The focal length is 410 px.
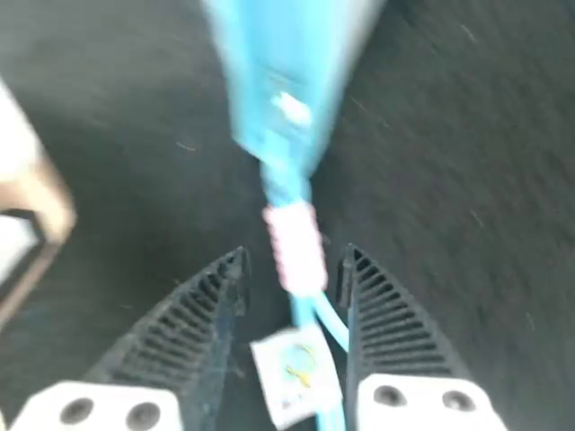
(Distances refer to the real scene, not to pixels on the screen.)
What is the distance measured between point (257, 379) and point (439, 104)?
0.455 ft

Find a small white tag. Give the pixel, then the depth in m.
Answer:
(296, 368), 0.160 m

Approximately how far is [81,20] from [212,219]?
99mm

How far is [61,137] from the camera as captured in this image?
0.163m

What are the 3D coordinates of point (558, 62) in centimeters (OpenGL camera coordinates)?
(12.6, 6.8, -18.6)

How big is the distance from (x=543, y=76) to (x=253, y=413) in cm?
19.1

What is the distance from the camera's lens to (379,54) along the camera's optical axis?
179 millimetres

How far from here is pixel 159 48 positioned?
17.1cm

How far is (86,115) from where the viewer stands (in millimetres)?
165

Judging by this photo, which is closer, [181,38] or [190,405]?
[190,405]

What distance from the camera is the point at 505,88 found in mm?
182

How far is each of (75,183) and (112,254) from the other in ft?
0.104

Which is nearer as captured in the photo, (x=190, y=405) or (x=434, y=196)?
(x=190, y=405)

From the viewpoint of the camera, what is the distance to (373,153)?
0.574ft

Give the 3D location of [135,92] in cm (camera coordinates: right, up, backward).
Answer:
(-6.0, 4.8, -16.8)

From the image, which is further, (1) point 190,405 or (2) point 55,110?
(2) point 55,110

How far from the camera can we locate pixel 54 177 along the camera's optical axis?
0.161 meters

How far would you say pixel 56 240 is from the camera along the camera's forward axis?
0.159m
